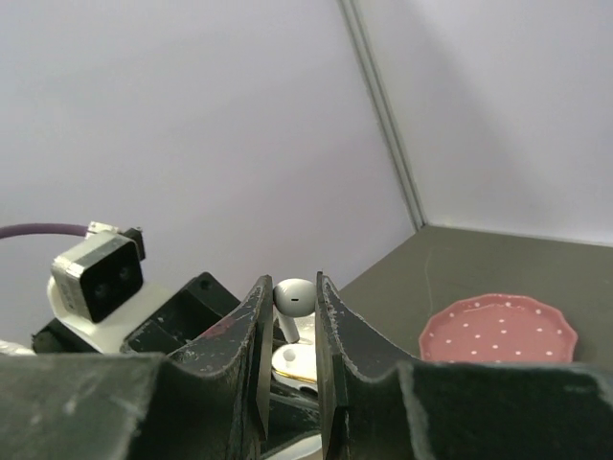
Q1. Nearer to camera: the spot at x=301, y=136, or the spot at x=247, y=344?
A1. spot at x=247, y=344

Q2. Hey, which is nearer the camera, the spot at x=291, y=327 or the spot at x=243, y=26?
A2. spot at x=291, y=327

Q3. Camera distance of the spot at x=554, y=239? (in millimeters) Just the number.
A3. 697

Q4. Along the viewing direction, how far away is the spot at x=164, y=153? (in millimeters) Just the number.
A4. 671

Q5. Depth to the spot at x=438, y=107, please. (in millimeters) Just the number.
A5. 787

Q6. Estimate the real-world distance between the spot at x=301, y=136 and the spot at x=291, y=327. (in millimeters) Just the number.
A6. 693

